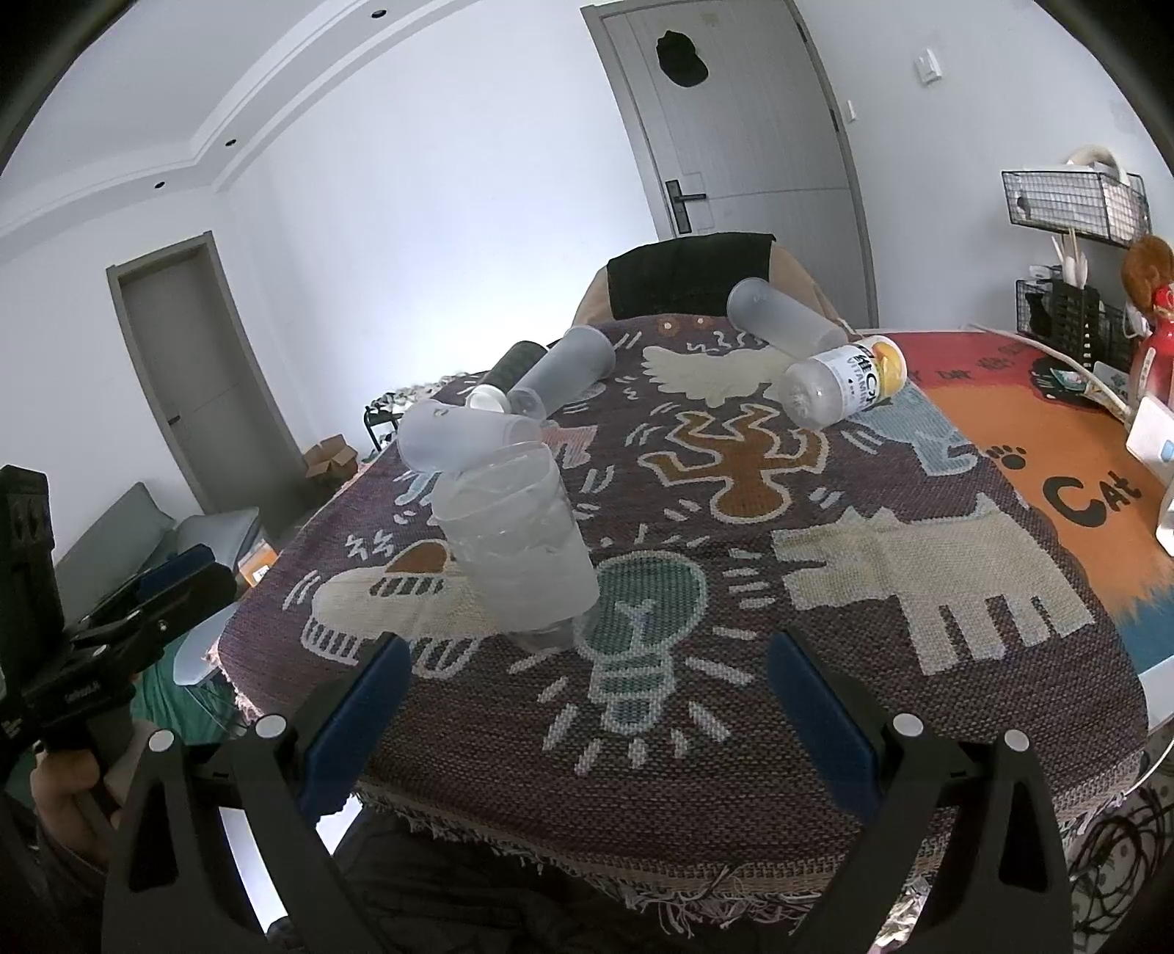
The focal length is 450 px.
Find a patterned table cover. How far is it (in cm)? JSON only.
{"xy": [642, 759], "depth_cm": 17.8}
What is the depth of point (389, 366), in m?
2.24
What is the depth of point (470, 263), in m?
1.83
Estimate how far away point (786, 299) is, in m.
0.50
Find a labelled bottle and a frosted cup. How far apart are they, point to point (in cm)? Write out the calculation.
Labelled bottle: at (833, 385), depth ≈ 32.8 cm
Frosted cup: at (503, 514), depth ≈ 19.8 cm
Difference in the image plane ≈ 26.5 cm
Depth difference = 32.8 − 19.8 = 13.0 cm
Straight-line distance = √(difference in the image plane² + depth difference²) = √(26.5² + 13.0²) = 29.5 cm
